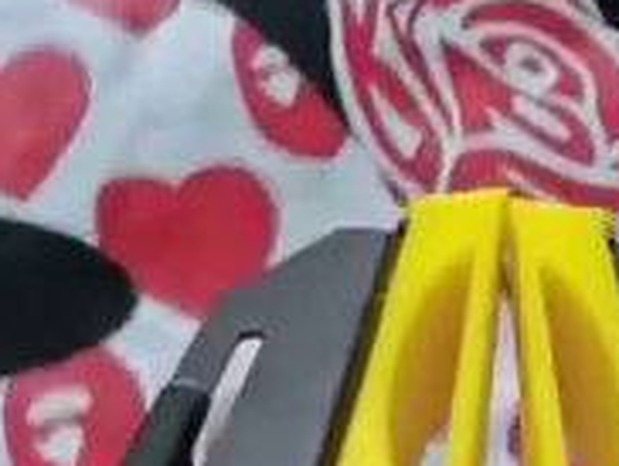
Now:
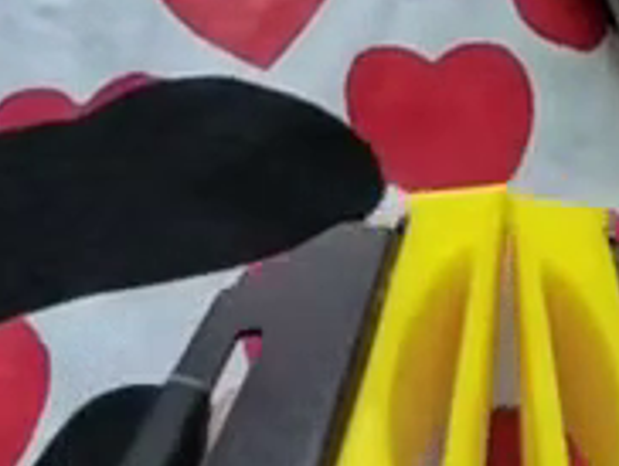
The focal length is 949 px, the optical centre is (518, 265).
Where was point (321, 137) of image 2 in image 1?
[77, 263]
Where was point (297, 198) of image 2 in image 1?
[59, 317]
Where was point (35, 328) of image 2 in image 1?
out of view
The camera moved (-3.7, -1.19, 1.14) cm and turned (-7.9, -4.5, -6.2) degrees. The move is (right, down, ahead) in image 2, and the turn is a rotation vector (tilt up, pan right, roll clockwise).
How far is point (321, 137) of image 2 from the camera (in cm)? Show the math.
In image 1: (77, 263)
Lens distortion: too large to triangulate
Estimated depth ≈ 17.6 cm
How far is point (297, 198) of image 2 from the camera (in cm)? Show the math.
In image 1: (59, 317)
Lens distortion: too large to triangulate
Estimated depth ≈ 17.1 cm
